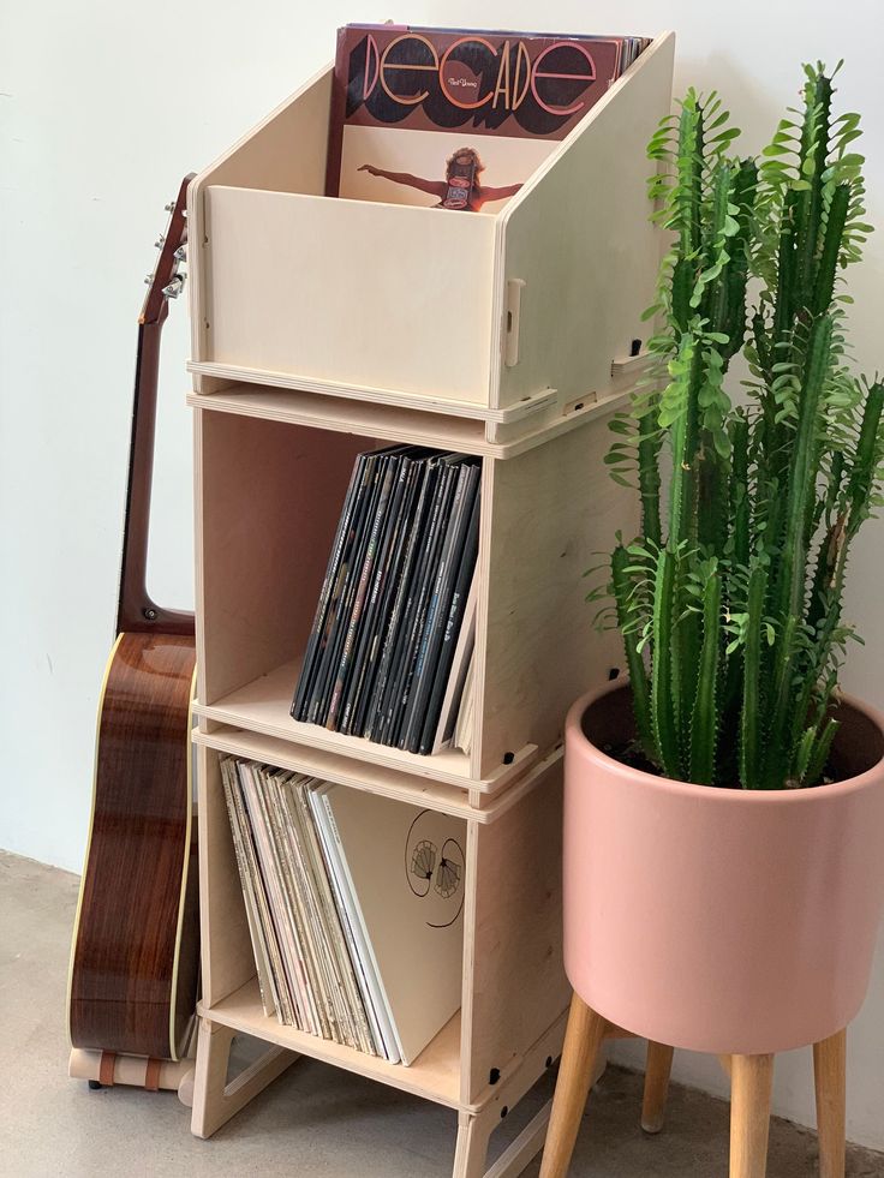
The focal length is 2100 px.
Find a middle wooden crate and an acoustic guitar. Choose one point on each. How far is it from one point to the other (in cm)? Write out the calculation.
Middle wooden crate: at (294, 548), depth ≈ 249.4 cm
Acoustic guitar: at (141, 773), depth ≈ 254.5 cm
Offset in the image plane ≈ 33.3 cm
Depth offset = 254.5 - 249.4 = 5.1 cm
Distance = √(offset in the image plane² + depth offset²) = √(33.3² + 5.1²) = 33.7 cm
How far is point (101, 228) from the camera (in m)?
2.771
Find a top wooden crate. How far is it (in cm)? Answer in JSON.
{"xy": [430, 268], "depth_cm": 210.4}
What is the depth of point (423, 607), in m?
2.256
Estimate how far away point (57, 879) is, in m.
3.117
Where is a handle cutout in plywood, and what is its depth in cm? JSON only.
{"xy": [512, 322], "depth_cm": 208.2}
